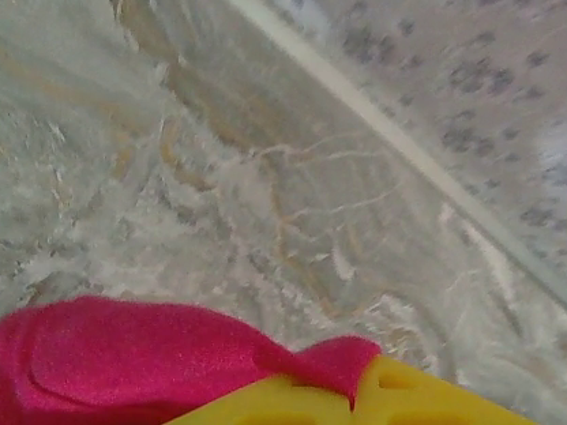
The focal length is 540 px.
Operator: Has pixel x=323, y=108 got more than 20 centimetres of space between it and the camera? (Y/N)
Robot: Y
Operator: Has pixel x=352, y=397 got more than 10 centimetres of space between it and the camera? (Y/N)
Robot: N
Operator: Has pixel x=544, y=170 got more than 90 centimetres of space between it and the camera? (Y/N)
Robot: N
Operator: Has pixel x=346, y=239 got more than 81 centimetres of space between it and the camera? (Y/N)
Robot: N
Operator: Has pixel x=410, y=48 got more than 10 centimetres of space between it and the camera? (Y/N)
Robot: Y
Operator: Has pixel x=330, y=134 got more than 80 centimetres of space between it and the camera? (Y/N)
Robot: N
